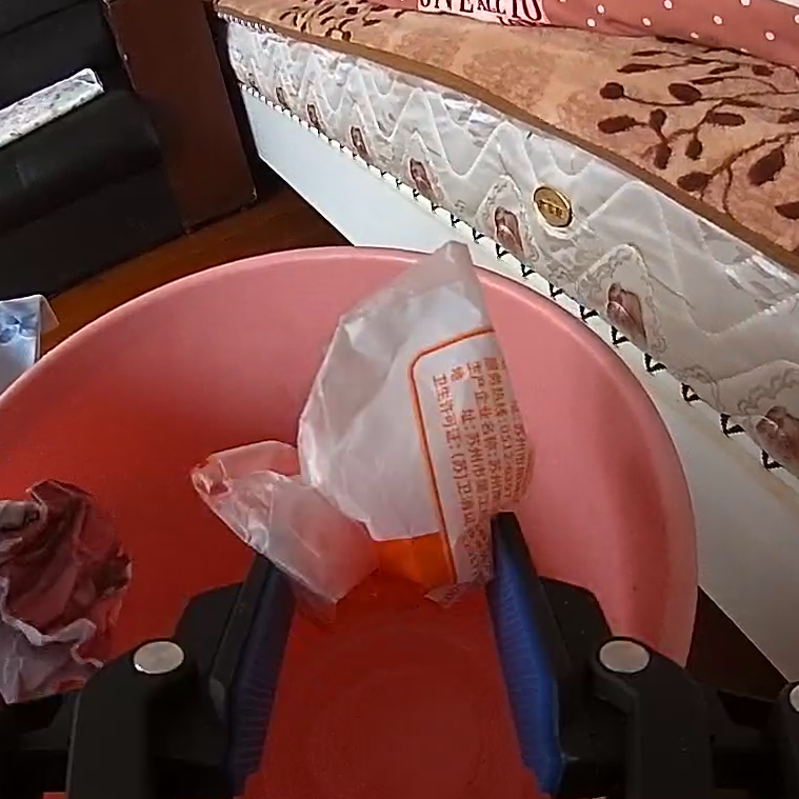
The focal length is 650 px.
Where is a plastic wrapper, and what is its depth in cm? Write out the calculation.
Position in the image: (406, 461)
Edge pixels: (290, 576), (503, 357)
Apparent size = sqrt((503 - 290)^2 + (576 - 357)^2) = 305 px
Actual size ≈ 5.4 cm
Depth = focal length * actual size / apparent size = 650 * 5.4 / 305 = 11.5 cm
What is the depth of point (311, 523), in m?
0.11
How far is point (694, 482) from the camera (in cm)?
48.3
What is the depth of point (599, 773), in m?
0.06
